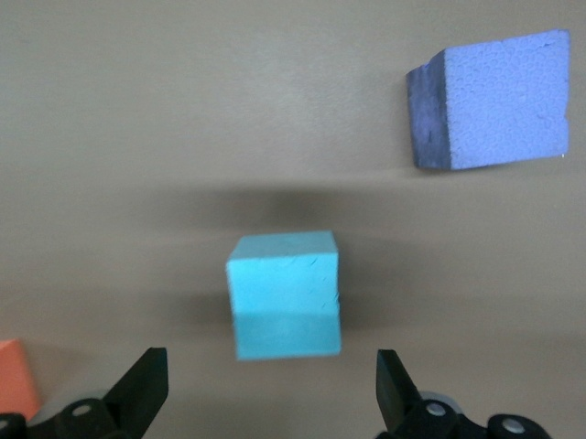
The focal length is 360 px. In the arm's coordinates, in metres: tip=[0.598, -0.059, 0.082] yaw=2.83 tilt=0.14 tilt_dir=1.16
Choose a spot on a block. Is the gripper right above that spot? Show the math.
Block: pixel (286, 294)
Where the gripper would land: (278, 321)
Offset right in the image: about 0.004 m
Offset up in the image: about 0.016 m
Image right, in the arm's axes = (cos(yaw), sin(yaw)) = (cos(2.83), sin(2.83)) = (-0.952, 0.307)
Image up, in the arm's axes = (-sin(yaw), cos(yaw)) = (-0.307, -0.952)
Move = offset right * image right + offset up * image up = 0.004 * (-0.952, 0.307) + 0.016 * (-0.307, -0.952) = (-0.009, -0.014) m
Target = tip + move = (0.598, -0.059) + (-0.009, -0.014) = (0.589, -0.073) m
Length of the move = sqrt((-0.009)^2 + (-0.014)^2) = 0.017 m
Lined up (within 0.02 m)? 0.017 < 0.02, so yes
